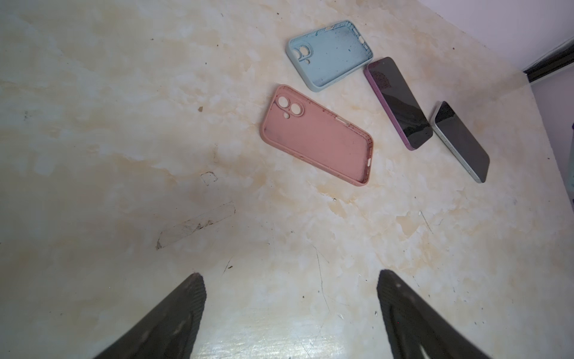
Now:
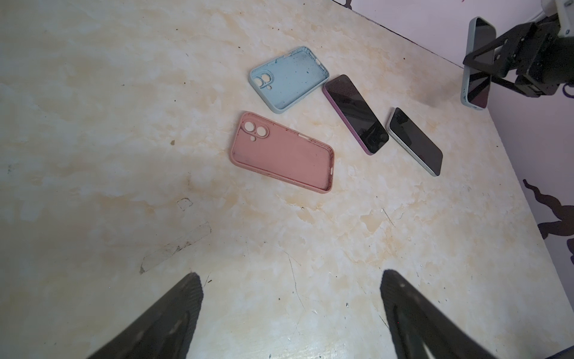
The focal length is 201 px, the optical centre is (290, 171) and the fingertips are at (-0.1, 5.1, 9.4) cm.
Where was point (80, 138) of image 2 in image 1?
[103, 91]
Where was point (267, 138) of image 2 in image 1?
[302, 117]
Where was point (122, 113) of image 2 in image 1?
[148, 69]
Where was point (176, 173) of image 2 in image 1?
[201, 143]
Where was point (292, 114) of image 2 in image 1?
[329, 94]
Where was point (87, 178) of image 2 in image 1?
[107, 136]
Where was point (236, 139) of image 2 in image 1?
[269, 113]
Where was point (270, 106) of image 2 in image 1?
[307, 83]
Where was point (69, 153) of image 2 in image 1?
[90, 106]
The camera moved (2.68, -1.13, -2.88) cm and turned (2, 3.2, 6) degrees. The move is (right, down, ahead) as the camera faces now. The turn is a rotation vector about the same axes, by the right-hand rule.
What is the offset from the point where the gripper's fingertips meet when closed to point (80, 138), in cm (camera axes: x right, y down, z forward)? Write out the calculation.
Same point in image 1: (103, 91)
Lens distortion: small, but non-square pixels can throw off triangulation
Depth ~ 20.1 cm
Right of the camera ~ -21.1 cm
Down from the camera ~ -3.1 cm
Offset = (right, down, depth) - fingertips = (-21.1, -3.1, 20.1) - (-0.1, 5.1, 9.4) = (-21.0, -8.2, 10.7) cm
Between the fingers? no
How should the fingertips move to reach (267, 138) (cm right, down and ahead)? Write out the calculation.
Same point in image 1: (302, 117)
Lens distortion: small
Without the rotation = (302, 117) rotated by (-2, -3.2, -6) degrees = (285, 124)
Disparity in x = 285 - 267 = 18 px
Pixels from centre = 285 - 290 = -5 px
Depth = (focal length * move right - pixels from centre * move ahead) / disparity = (201 * 2.68 - (-5) * (-2.88)) / 18 = (538.68 - 14.4) / 18 = 524.28 / 18 = 29.1 cm
Right of the camera ~ -3.4 cm
Down from the camera ~ -4.4 cm
Offset = (right, down, depth) - fingertips = (-3.4, -4.4, 29.1) - (-0.1, 5.1, 9.4) = (-3.3, -9.5, 19.7) cm
Between the fingers? no
